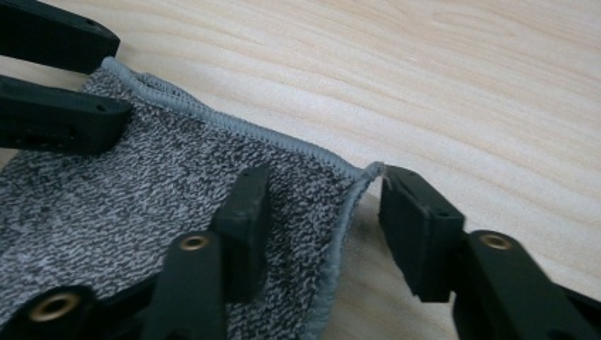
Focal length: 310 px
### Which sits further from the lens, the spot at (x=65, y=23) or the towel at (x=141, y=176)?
That's the spot at (x=65, y=23).

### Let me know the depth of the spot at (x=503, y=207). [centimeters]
Close to 10.9 cm.

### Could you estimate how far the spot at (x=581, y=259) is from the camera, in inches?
Looks like 4.0 in.

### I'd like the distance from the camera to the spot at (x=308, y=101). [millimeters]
The depth is 133 mm.

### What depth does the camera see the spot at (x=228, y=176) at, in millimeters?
Estimated at 98 mm.

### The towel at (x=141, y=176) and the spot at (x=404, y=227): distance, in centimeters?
Looks like 8.1 cm.

